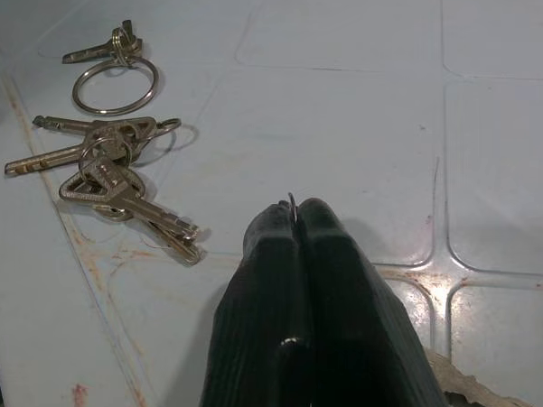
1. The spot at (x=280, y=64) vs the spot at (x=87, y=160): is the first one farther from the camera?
yes
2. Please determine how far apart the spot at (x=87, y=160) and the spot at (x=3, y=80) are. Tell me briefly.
The distance is about 80 mm.
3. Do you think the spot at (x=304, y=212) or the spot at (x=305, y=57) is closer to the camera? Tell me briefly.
the spot at (x=304, y=212)
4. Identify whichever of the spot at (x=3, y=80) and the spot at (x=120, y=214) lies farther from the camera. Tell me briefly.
The farther one is the spot at (x=3, y=80).
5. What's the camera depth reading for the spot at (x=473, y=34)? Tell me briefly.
The camera is 204 mm from the spot at (x=473, y=34).
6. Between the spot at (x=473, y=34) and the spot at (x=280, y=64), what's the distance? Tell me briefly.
Straight line: 113 mm.
